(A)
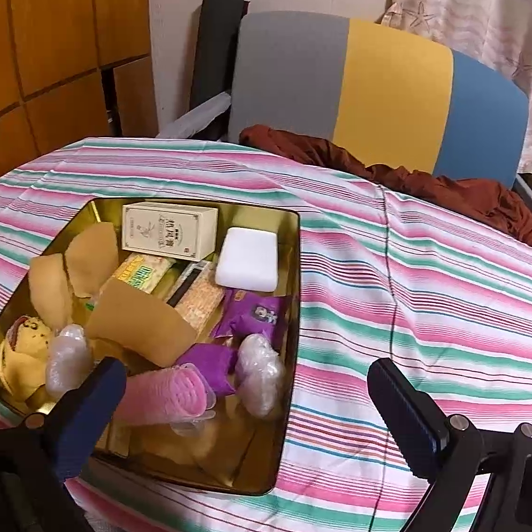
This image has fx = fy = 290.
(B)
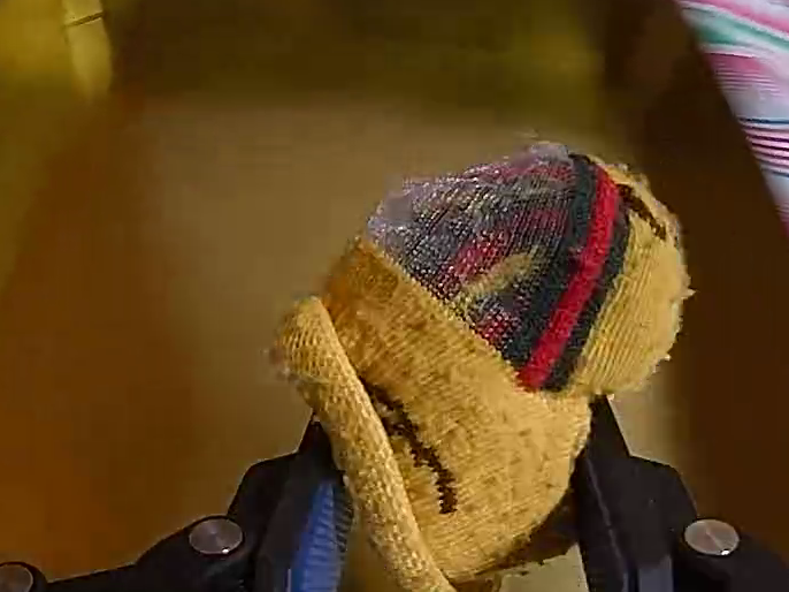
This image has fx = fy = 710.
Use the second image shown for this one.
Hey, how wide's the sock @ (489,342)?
5 cm.
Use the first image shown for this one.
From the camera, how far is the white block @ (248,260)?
28 cm.
